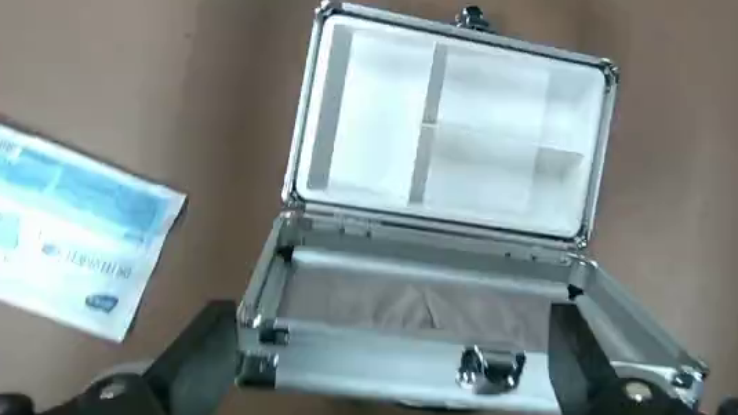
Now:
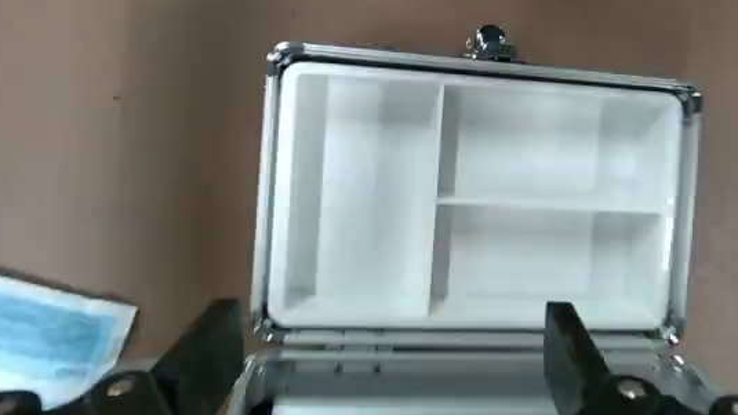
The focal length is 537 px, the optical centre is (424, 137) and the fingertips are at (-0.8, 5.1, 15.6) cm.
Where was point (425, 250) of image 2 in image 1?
[410, 159]
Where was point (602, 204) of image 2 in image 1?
[543, 143]
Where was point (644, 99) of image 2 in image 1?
[578, 70]
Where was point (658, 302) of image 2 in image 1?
[575, 218]
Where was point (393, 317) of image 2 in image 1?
[384, 204]
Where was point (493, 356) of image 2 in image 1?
[452, 236]
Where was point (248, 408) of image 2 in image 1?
[277, 249]
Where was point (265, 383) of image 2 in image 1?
[288, 236]
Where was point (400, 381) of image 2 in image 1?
[385, 245]
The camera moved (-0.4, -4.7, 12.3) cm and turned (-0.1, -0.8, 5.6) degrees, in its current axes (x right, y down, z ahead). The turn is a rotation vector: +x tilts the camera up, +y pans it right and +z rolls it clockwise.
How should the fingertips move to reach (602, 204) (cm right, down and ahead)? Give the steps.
Match in image 1: (543, 143)
Lens distortion: small
With the camera's turn undone = (543, 143) rotated by (0.1, 0.8, -5.6) degrees = (551, 130)
Parallax in y = 130 − 204 = -74 px
Pixels from centre = 130 − 137 = -7 px
Depth = (focal length × move down − pixels from centre × move ahead) / parallax = (537 × (-4.7) − (-7) × 12.3) / (-74) = (-2523.9 − (-86.1)) / (-74) = -2437.8 / (-74) = 32.9 cm
Right of the camera = (x − centre x) × depth / focal length = (602 − 424) × 32.9 / 537 = 10.9 cm
Down from the camera = (y − centre y) × depth / focal length = (204 − 137) × 32.9 / 537 = 4.1 cm
From the fingertips = (right, down, depth) − fingertips = (10.9, 4.1, 32.9) − (-0.8, 5.1, 15.6) = (11.7, -1.0, 17.3) cm
Between the fingers? no
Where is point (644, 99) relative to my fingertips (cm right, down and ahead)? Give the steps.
Match in image 1: (578, 70)
Lens distortion: small
With the camera's turn undone = (578, 70) rotated by (0.1, 0.8, -5.6) degrees = (579, 54)
Parallax in x = 579 − 644 = -65 px
Pixels from centre = 579 − 424 = 155 px
Depth = (focal length × move right − pixels from centre × move ahead) / parallax = (537 × (-0.4) − 155 × 12.3) / (-65) = (-214.8 − 1906.5) / (-65) = -2121.3 / (-65) = 32.6 cm
Right of the camera = (x − centre x) × depth / focal length = (644 − 424) × 32.6 / 537 = 13.4 cm
Down from the camera = (y − centre y) × depth / focal length = (99 − 137) × 32.6 / 537 = -2.3 cm
From the fingertips = (right, down, depth) − fingertips = (13.4, -2.3, 32.6) − (-0.8, 5.1, 15.6) = (14.2, -7.4, 17.0) cm
Between the fingers? no
